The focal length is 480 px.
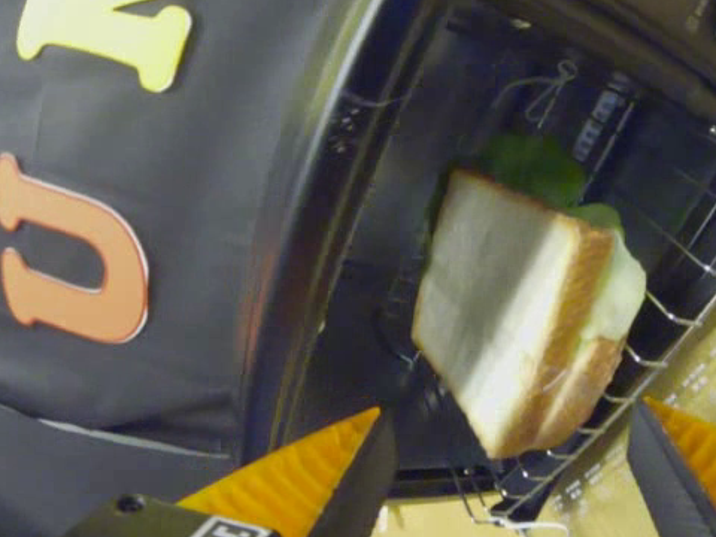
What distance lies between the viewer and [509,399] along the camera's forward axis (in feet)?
0.513

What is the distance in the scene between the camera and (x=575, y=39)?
9.1 centimetres

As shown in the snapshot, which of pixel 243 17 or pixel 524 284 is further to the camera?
pixel 243 17

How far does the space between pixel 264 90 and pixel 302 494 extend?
0.543 metres

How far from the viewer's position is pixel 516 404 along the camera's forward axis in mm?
153

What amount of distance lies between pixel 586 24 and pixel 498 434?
0.506 ft

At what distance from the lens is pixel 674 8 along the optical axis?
0.082m

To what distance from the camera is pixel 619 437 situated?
0.219m

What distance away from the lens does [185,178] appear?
1.960 feet

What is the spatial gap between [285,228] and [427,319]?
129mm

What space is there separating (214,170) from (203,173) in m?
0.016

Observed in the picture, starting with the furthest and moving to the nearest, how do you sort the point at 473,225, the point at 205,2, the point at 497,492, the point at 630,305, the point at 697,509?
the point at 205,2, the point at 497,492, the point at 473,225, the point at 630,305, the point at 697,509

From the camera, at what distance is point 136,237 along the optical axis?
25.07 inches

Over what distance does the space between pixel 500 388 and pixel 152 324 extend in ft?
2.207

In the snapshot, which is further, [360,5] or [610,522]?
[610,522]

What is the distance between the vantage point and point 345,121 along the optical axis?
0.099m

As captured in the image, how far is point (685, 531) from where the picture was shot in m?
0.074

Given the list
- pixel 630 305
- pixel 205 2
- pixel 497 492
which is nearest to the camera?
pixel 630 305

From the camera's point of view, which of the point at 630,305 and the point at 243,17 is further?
the point at 243,17

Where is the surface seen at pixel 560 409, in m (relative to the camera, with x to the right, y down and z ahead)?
(0.068, 0.060, 0.154)

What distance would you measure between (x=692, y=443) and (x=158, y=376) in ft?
2.656

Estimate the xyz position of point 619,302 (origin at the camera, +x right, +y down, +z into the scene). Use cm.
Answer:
(8.2, 1.4, 13.7)

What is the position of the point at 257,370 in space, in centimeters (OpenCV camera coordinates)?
(-3.3, 3.6, 14.5)
